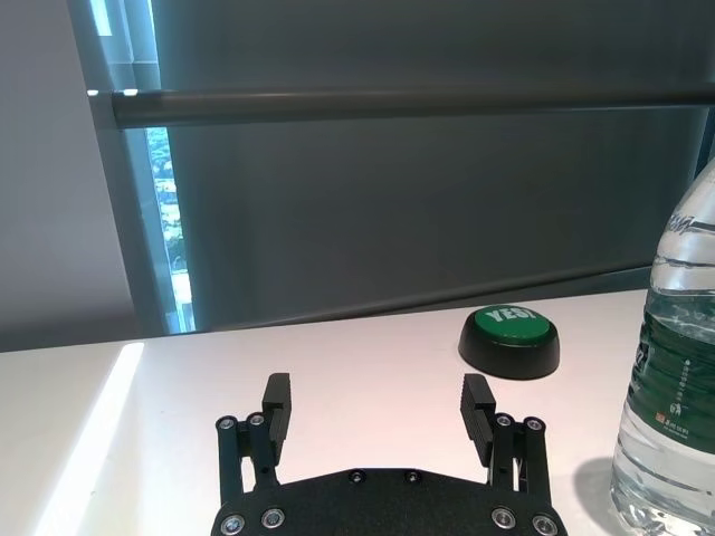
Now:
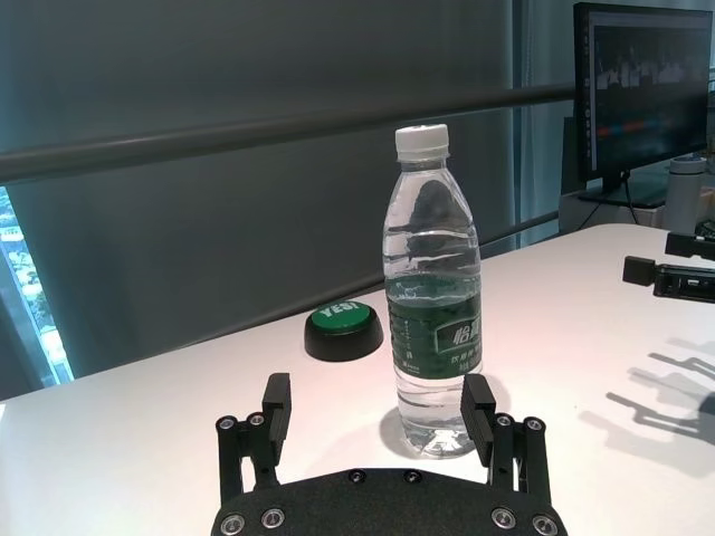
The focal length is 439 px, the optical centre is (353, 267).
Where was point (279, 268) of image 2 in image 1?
[406, 252]
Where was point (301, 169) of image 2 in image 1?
[448, 149]
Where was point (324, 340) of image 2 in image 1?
[485, 347]
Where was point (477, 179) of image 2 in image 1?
[645, 185]
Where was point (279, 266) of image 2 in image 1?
[407, 250]
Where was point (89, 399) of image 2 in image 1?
[221, 358]
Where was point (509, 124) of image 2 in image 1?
[701, 125]
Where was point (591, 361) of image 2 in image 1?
out of view
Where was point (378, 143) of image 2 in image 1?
[537, 130]
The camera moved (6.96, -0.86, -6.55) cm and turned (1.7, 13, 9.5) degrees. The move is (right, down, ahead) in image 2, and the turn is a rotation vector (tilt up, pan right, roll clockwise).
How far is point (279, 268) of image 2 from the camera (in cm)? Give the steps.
Same point in image 1: (406, 252)
Lens distortion: small
Corrected for the turn = (406, 252) rotated by (-1.7, -13, -9.5) degrees = (304, 265)
Disparity in x = 304 - 279 = 25 px
Pixels from centre = 304 - 353 = -49 px
Depth = (focal length * move right - pixels from centre * move ahead) / disparity = (439 * 6.96 - (-49) * (-6.55)) / 25 = (3055.44 - 320.95) / 25 = 2734.49 / 25 = 109.4 cm
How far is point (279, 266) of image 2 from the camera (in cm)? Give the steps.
Same point in image 1: (407, 250)
Lens distortion: small
Corrected for the turn = (407, 250) rotated by (-1.7, -13, -9.5) degrees = (305, 263)
Disparity in x = 305 - 279 = 26 px
Pixels from centre = 305 - 353 = -48 px
Depth = (focal length * move right - pixels from centre * move ahead) / disparity = (439 * 6.96 - (-48) * (-6.55)) / 26 = (3055.44 - 314.4) / 26 = 2741.04 / 26 = 105.4 cm
